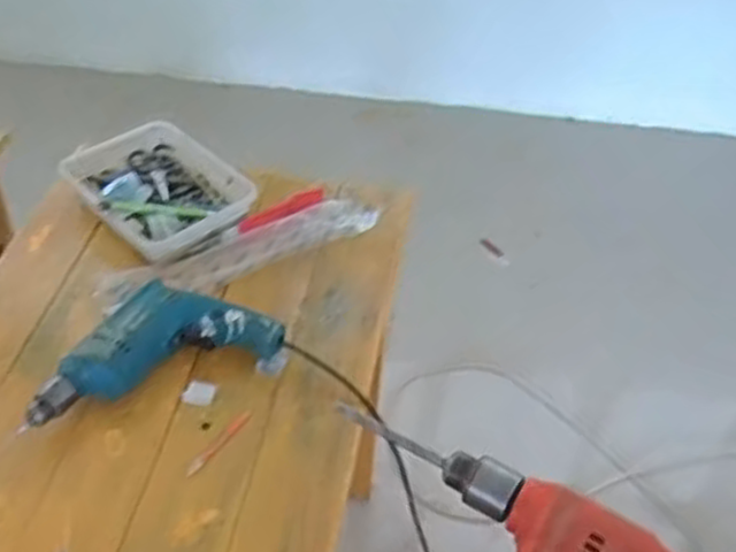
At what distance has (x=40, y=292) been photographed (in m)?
1.033

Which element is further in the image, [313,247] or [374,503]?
[374,503]

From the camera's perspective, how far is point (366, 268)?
3.474ft

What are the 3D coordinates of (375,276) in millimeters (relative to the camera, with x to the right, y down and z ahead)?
(9, 1, 1058)

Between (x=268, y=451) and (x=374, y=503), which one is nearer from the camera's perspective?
(x=268, y=451)

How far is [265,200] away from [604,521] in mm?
781

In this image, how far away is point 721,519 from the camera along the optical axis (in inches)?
76.04

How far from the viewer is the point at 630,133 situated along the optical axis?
2.726 m

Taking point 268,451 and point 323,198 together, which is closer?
point 268,451

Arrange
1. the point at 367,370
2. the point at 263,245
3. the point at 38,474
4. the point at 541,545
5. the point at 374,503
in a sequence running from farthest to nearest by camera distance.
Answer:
the point at 374,503 → the point at 263,245 → the point at 367,370 → the point at 38,474 → the point at 541,545

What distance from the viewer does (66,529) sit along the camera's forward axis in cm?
77.9

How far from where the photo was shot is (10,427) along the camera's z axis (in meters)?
0.858

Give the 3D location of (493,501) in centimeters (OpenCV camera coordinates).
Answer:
(7.7, 13.8, 52.5)

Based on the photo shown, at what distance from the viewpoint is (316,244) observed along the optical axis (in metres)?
1.057

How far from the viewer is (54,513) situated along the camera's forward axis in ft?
2.593

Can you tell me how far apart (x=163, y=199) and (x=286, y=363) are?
0.970ft

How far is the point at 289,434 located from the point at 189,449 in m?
0.100

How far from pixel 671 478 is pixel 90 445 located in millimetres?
1510

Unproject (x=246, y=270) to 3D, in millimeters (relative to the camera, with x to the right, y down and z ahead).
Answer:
(-145, -6, 1020)

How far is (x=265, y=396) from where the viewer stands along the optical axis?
0.897 metres

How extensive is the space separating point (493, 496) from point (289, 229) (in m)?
0.596

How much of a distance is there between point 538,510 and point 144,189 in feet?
2.387

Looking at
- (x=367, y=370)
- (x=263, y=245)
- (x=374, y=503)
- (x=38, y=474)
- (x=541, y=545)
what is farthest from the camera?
(x=374, y=503)
